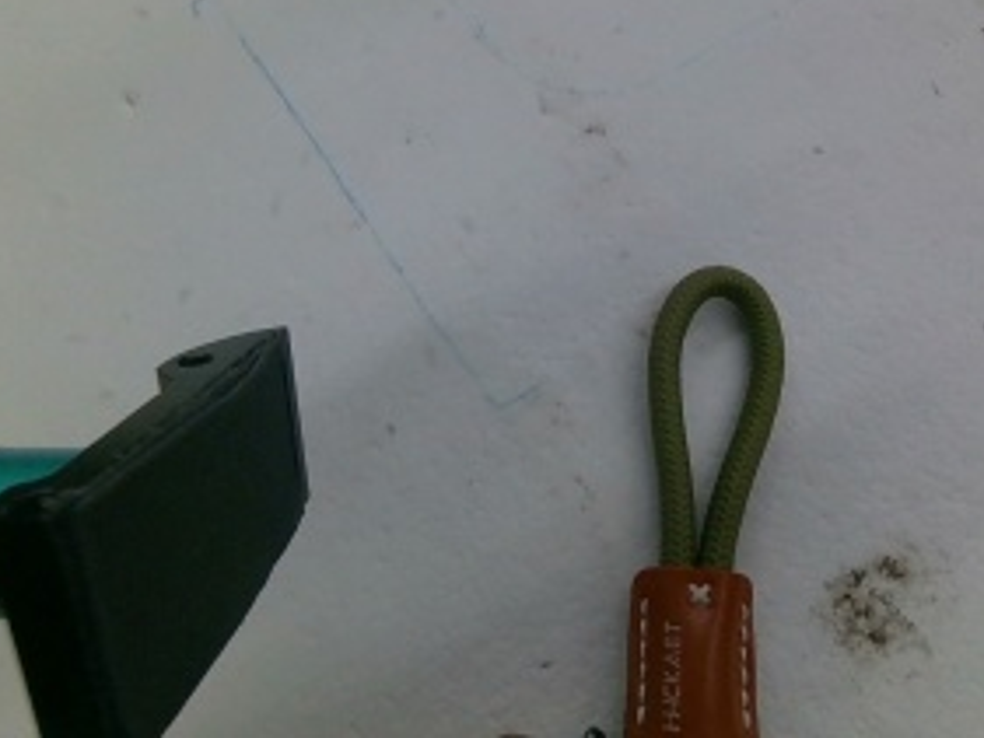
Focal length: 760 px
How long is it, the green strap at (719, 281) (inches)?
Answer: It comes to about 2.5 in.
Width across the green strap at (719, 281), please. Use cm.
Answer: 2.5 cm or so.
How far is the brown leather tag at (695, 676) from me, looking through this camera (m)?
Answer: Looks like 0.137 m.
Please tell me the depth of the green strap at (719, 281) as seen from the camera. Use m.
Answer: I'd estimate 0.170 m.
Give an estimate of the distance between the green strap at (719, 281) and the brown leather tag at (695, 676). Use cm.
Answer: 8.1 cm
